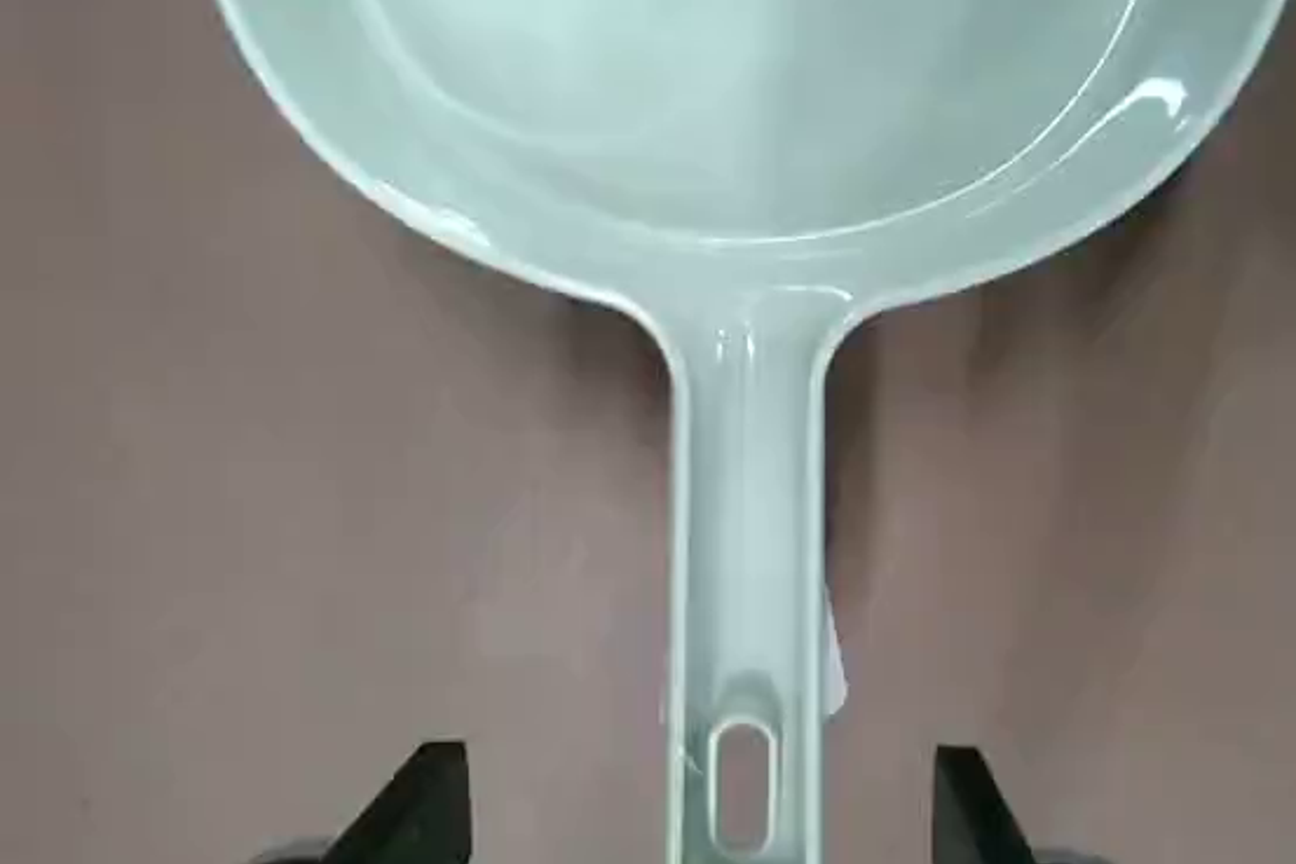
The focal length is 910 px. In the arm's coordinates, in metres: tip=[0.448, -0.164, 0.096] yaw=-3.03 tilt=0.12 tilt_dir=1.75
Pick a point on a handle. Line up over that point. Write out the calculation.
Handle: at (746, 366)
Spot straight below the gripper: (713, 697)
Error right in the picture ≈ 0.007 m
Error up in the picture ≈ 0.064 m
Picture right, in the arm's axes = (cos(yaw), sin(yaw)) = (cos(-3.03), sin(-3.03)) = (-0.994, -0.111)
Picture up, in the arm's axes = (-sin(yaw), cos(yaw)) = (0.111, -0.994)
Move = error right × picture right + error up × picture up = 0.007 × (-0.994, -0.111) + 0.064 × (0.111, -0.994) = (0.000, -0.064) m
New position = tip + move = (0.448, -0.164) + (0.000, -0.064) = (0.448, -0.228) m
Length of the move = √(0.000² + (-0.064)²) = 0.064 m
Lined up already (within 0.02 m)? 0.064 ≥ 0.02, so no
